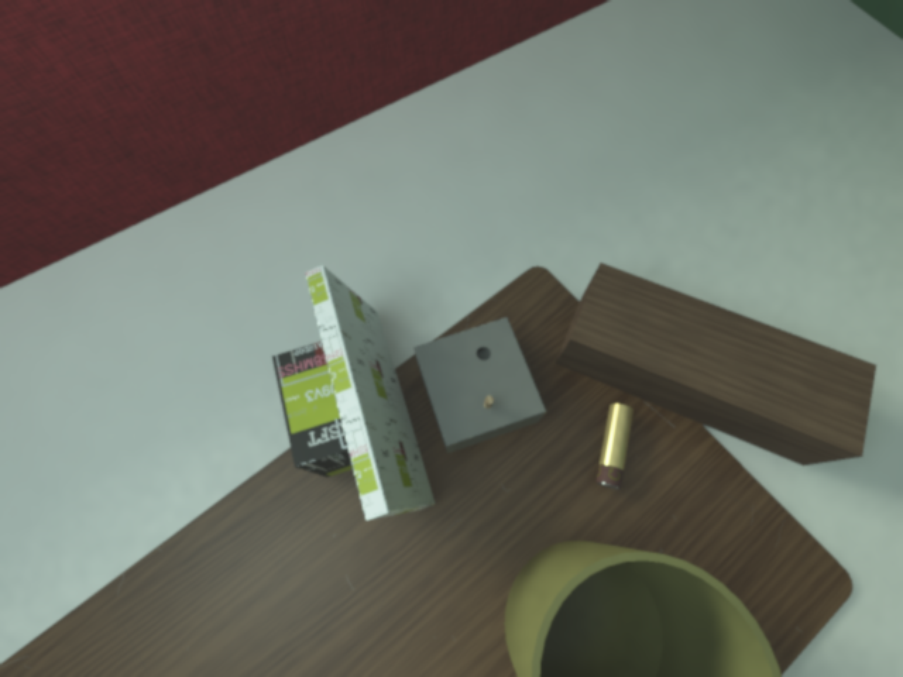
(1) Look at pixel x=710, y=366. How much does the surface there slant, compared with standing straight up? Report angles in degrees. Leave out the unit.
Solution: 90
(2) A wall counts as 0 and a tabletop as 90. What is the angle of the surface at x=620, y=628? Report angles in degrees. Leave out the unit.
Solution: 90
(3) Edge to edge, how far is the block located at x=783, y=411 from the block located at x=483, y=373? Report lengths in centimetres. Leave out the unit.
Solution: 3
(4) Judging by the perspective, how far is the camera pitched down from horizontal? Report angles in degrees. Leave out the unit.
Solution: 69
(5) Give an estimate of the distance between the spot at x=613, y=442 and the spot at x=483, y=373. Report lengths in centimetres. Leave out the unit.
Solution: 9
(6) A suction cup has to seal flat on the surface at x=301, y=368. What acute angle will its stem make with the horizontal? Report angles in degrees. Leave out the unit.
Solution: 90
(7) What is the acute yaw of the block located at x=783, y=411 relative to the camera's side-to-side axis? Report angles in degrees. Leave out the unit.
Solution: 24
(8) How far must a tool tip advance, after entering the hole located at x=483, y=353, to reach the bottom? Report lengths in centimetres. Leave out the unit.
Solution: 1
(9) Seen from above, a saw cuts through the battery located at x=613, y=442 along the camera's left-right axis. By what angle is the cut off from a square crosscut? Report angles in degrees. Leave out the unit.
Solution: 19
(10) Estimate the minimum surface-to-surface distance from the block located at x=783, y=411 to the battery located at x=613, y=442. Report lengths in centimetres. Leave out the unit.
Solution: 1
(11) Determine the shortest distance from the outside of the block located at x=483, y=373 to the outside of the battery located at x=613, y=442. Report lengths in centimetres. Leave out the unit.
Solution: 4
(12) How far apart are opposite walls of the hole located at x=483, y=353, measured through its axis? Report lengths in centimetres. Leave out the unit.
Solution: 1
